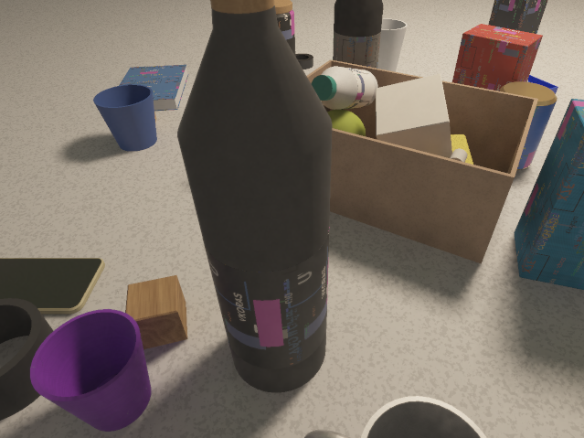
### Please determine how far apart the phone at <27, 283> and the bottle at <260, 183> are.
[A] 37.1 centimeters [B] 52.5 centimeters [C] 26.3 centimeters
A

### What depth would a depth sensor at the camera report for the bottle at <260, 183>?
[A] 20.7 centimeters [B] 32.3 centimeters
A

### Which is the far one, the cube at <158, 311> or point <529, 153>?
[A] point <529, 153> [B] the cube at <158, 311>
A

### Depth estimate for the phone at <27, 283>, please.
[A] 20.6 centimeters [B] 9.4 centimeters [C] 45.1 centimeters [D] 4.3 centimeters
C

